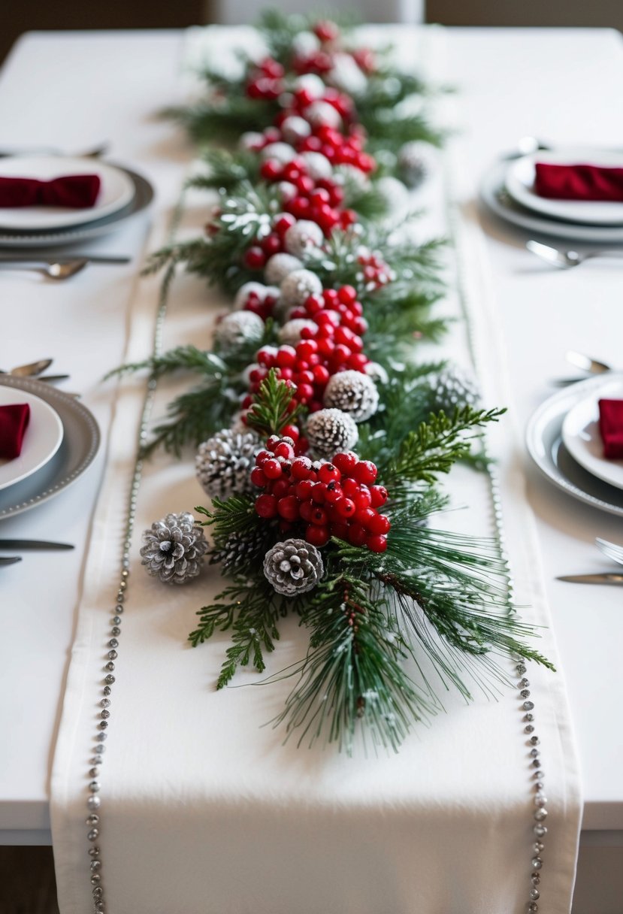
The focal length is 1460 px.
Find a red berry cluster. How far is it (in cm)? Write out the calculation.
Pixel: (317, 348)
Opposite edges: (246, 409), (360, 301)
Size in pixels = √((360 − 246)² + (409 − 301)²) = 157 px
Real size ≈ 12.9 cm
Distance from the camera = focal length × real size ÷ size in pixels = 1460 × 12.9 ÷ 157 = 120.0 cm
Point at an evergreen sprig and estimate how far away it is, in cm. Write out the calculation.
Pixel: (272, 406)
Opposite edges: (264, 436), (276, 371)
Size in pixels = √((276 − 264)² + (436 − 371)²) = 66 px
Real size ≈ 5.0 cm
Distance from the camera = focal length × real size ÷ size in pixels = 1460 × 5.0 ÷ 66 = 110.6 cm
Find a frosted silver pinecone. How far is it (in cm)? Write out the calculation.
Pixel: (227, 462)
Opposite edges: (210, 497), (249, 430)
Size in pixels = √((249 − 210)² + (497 − 430)²) = 78 px
Real size ≈ 6.0 cm
Distance from the camera = focal length × real size ÷ size in pixels = 1460 × 6.0 ÷ 78 = 112.3 cm
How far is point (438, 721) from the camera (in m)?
0.971
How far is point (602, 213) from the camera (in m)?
1.550
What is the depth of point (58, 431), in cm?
117.5
